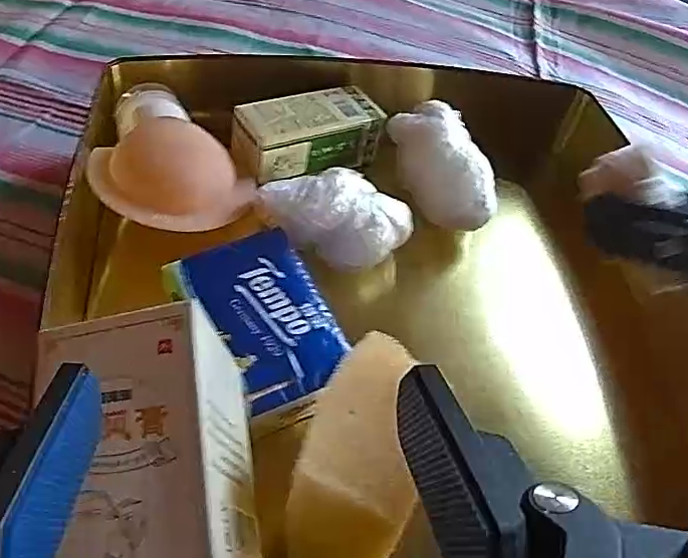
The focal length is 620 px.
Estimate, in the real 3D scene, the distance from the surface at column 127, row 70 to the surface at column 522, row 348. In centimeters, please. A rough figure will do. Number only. 23
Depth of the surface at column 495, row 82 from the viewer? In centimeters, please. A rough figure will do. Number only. 33
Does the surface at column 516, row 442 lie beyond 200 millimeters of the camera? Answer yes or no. Yes.
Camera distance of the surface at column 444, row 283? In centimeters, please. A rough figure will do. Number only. 29
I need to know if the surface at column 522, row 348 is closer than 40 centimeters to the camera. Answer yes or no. Yes.
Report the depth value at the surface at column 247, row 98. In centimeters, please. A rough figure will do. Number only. 31
